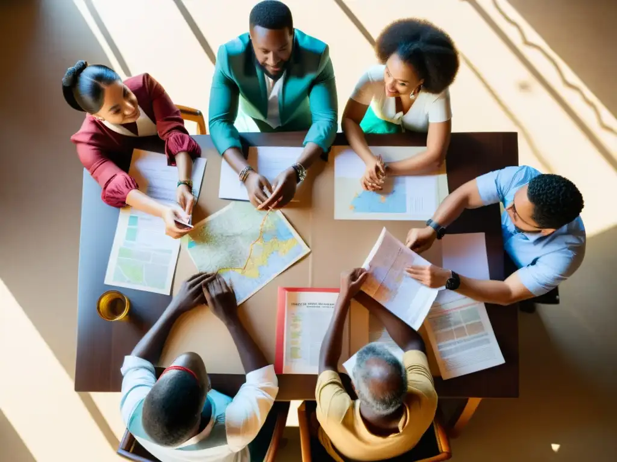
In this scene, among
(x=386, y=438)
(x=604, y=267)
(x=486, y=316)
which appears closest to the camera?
(x=386, y=438)

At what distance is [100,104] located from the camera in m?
1.24

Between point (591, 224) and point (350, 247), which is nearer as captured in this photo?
point (350, 247)

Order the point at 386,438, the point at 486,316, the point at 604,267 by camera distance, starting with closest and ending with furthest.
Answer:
1. the point at 386,438
2. the point at 486,316
3. the point at 604,267

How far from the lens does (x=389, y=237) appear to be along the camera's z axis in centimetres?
131

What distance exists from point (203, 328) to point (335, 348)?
0.44 metres

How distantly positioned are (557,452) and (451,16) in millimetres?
2373

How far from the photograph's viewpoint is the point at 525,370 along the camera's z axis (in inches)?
74.7

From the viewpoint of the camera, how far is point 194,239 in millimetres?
1376

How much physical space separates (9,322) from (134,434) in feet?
4.50

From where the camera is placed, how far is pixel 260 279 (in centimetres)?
133

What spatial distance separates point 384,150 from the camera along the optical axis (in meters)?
1.45

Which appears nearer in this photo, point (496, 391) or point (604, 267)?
point (496, 391)

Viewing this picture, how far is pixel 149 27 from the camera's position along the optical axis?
7.83ft

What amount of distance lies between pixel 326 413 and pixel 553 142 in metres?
1.96

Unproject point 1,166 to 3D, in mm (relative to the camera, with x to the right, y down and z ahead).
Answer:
(-1684, -355, 2195)

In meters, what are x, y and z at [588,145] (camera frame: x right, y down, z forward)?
(1.54, -0.47, 2.19)

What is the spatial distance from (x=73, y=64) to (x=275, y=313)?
202cm

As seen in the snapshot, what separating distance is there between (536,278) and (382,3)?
1.92 m

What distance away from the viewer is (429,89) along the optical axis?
1.32 m

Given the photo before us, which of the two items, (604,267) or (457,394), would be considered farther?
(604,267)

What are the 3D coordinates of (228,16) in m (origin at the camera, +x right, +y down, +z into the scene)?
(-0.48, -1.28, 2.39)

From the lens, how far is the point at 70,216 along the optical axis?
2.13 meters
